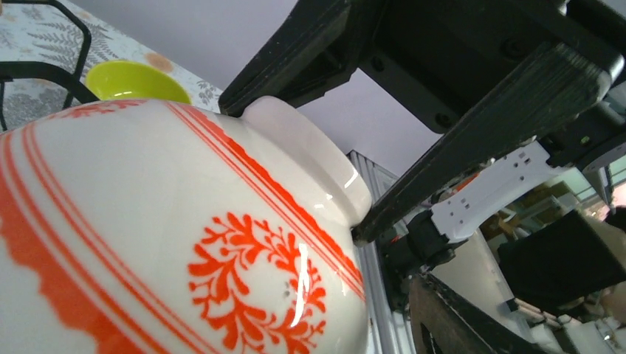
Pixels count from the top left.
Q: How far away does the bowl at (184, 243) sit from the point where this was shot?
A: 0.050 metres
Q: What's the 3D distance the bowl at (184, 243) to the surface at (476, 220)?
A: 0.504 metres
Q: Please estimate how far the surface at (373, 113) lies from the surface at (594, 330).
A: 0.945 metres
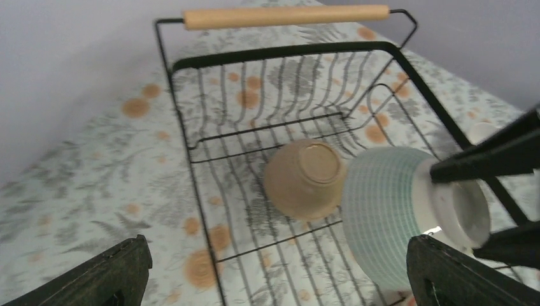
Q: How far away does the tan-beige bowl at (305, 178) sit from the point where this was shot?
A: 0.332 metres
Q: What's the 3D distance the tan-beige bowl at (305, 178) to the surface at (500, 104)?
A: 0.577 metres
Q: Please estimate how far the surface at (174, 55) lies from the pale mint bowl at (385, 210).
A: 0.461 metres
